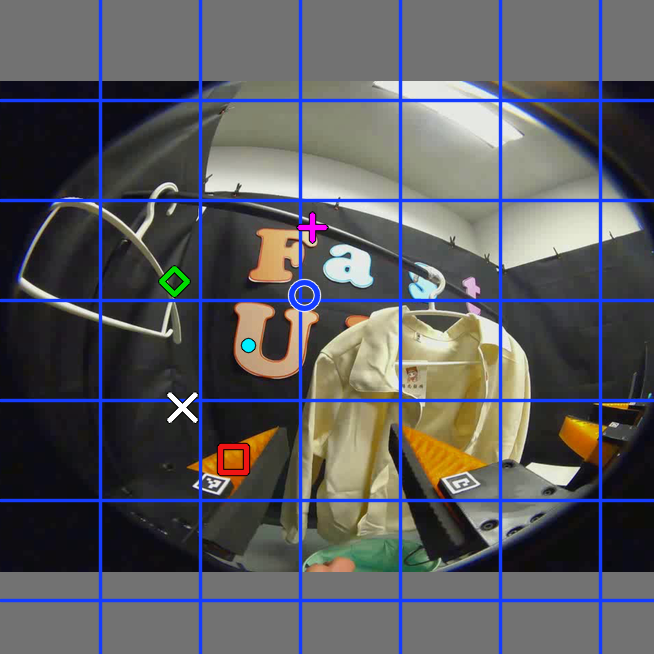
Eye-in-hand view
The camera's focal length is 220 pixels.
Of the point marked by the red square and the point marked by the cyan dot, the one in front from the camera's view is the point marked by the red square.
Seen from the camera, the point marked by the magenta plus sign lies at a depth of 10.6 in.
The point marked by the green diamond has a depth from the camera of 29.7 in.
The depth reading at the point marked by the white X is 25.9 in.
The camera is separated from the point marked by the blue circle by 35.0 in.
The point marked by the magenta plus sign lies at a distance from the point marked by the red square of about 11.6 in.
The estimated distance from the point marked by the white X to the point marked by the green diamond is 23.2 in.
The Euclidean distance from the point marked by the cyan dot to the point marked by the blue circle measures 12.7 in.
